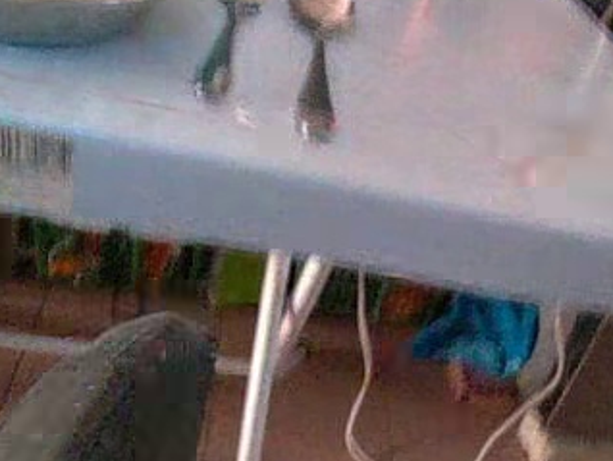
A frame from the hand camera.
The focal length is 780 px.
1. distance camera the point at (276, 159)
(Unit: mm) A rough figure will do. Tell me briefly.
340 mm, roughly.
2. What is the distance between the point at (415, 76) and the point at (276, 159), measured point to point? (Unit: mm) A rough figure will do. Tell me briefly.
Looks like 156 mm.
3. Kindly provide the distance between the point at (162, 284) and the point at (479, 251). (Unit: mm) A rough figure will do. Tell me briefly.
roughly 1001 mm
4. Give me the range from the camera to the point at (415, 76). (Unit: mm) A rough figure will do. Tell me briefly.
I'd say 462 mm.
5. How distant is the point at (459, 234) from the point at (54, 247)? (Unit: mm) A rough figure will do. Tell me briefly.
Estimated: 1010 mm.
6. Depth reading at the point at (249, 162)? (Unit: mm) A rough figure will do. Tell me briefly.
The point at (249, 162) sits about 333 mm away.
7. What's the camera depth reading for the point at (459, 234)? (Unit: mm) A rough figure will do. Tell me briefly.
340 mm, roughly.
